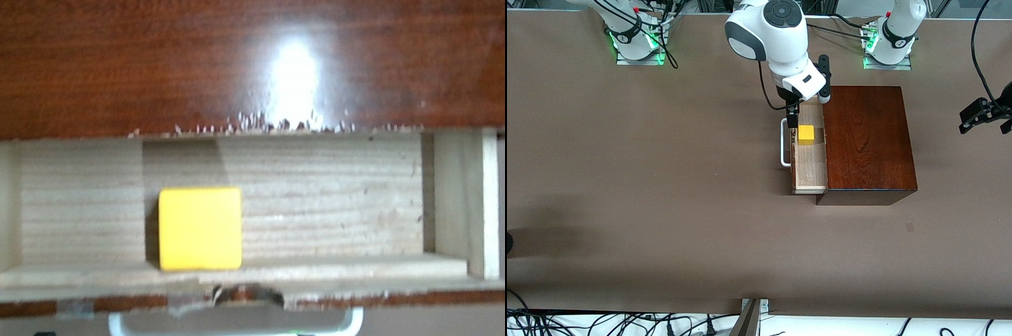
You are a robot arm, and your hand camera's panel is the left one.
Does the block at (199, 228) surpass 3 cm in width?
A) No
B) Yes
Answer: B) Yes
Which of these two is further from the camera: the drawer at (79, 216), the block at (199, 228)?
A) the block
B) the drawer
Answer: B) the drawer
